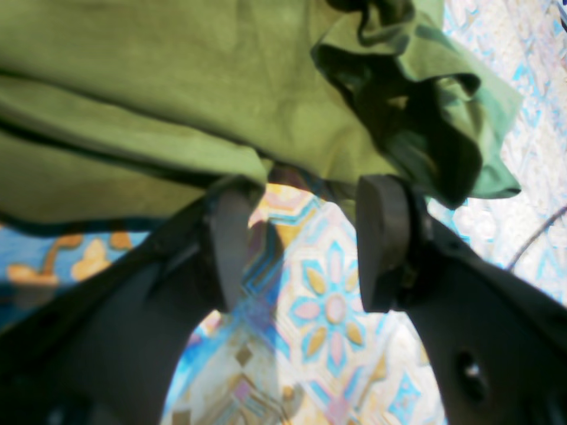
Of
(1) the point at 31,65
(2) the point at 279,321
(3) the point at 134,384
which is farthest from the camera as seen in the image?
(2) the point at 279,321

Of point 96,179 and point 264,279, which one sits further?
point 264,279

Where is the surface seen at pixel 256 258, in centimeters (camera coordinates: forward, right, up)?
(16.9, -1.3, -2.4)

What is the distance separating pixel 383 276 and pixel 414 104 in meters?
0.140

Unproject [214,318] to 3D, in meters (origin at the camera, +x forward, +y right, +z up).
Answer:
(0.153, -0.032, -0.050)

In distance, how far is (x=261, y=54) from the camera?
0.562ft

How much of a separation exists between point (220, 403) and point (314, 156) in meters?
0.130

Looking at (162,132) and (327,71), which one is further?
(327,71)

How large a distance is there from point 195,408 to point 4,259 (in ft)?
0.306

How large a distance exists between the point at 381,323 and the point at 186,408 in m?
0.128

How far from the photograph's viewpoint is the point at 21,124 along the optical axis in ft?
0.385

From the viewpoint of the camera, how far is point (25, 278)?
12.1 cm

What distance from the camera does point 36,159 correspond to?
0.119m

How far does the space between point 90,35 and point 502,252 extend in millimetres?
374

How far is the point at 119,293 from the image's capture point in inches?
2.61

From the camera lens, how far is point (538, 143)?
438 millimetres

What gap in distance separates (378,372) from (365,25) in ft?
0.729

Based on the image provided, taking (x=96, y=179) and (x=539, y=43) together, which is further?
(x=539, y=43)

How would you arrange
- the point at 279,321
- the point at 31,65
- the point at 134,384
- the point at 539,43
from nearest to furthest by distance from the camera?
the point at 134,384
the point at 31,65
the point at 279,321
the point at 539,43

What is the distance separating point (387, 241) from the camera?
8.4 centimetres

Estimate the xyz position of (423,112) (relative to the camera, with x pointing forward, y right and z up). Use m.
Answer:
(0.186, 0.085, 0.060)

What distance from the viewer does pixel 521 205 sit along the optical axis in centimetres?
36.7

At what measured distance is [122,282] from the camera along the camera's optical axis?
6.8 cm
